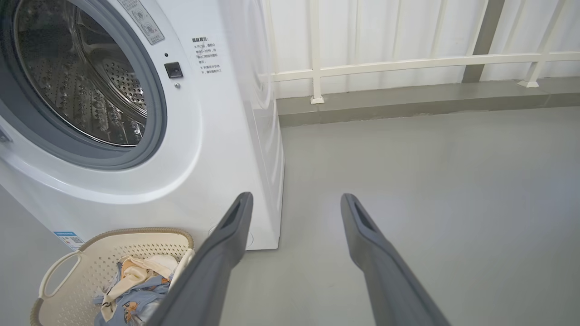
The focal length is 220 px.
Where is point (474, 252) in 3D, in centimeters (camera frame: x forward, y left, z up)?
(48.7, -41.4, -20.1)

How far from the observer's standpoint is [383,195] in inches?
26.23

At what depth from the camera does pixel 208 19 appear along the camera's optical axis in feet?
0.867

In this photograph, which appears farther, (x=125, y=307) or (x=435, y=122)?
(x=435, y=122)

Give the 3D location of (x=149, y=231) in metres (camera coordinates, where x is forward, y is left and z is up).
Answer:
(0.495, 0.311, -0.153)

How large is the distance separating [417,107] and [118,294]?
123.3 centimetres

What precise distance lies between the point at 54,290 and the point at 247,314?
381mm

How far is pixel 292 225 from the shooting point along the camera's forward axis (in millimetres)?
615

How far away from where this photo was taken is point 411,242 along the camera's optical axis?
528mm

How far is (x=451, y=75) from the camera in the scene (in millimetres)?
1152

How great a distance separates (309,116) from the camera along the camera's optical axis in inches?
42.49

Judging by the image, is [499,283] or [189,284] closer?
[189,284]

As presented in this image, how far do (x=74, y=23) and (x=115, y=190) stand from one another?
1.353ft

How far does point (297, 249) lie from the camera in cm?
55.1

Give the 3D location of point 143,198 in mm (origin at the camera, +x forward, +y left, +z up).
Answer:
(456, 299, -74)

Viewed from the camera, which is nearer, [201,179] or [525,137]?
[201,179]

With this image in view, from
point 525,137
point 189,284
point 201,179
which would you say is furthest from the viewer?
point 525,137

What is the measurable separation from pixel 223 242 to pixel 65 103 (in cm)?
63.9

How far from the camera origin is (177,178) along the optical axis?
429mm

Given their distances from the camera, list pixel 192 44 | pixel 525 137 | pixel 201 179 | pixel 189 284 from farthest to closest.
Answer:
pixel 525 137, pixel 201 179, pixel 192 44, pixel 189 284

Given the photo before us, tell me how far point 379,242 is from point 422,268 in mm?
516

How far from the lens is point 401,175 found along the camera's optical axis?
0.729m

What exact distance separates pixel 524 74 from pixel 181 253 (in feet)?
5.387
